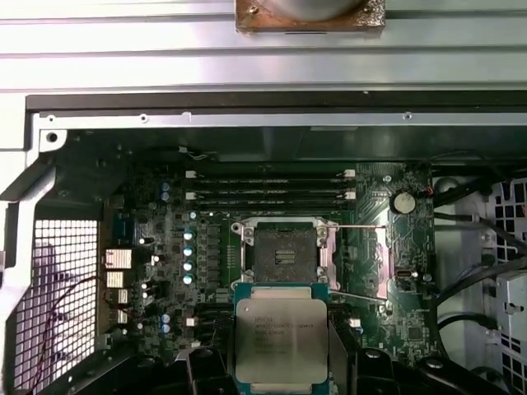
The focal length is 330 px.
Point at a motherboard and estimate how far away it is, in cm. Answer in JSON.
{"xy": [202, 228], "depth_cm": 31.5}
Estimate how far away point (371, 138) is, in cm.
23.6
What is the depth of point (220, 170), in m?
0.32
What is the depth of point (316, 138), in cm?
23.8
